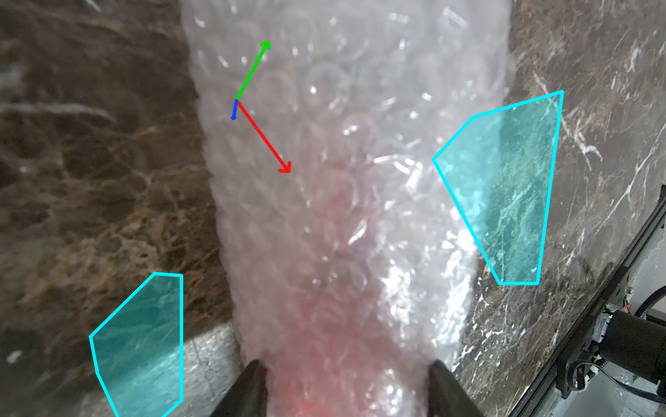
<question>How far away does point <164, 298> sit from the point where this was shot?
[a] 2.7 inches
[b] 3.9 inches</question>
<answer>[b] 3.9 inches</answer>
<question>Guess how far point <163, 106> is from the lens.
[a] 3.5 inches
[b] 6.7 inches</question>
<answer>[a] 3.5 inches</answer>
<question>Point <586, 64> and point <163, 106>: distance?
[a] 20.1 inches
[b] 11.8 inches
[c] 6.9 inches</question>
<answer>[b] 11.8 inches</answer>
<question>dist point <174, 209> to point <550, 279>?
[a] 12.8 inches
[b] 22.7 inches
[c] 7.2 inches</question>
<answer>[a] 12.8 inches</answer>
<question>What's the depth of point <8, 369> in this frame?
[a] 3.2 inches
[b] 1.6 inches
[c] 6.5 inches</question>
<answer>[a] 3.2 inches</answer>
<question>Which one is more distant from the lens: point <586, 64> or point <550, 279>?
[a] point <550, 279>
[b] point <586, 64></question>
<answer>[a] point <550, 279></answer>
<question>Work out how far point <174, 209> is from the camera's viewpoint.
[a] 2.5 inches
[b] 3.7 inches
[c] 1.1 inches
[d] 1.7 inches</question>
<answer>[b] 3.7 inches</answer>
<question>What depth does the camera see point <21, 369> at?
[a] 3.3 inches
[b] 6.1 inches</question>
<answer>[a] 3.3 inches</answer>
